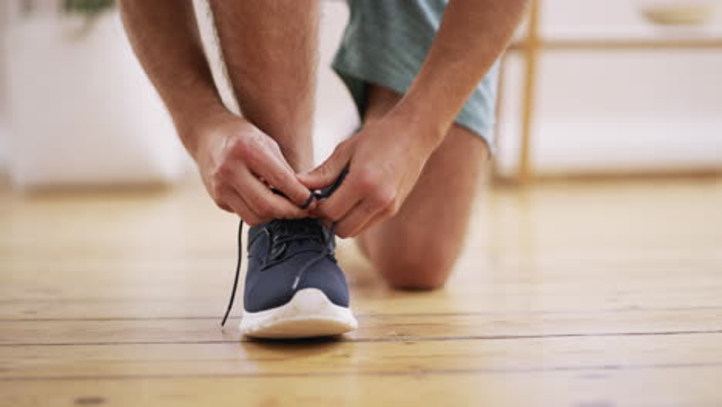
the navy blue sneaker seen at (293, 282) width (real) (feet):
0.4
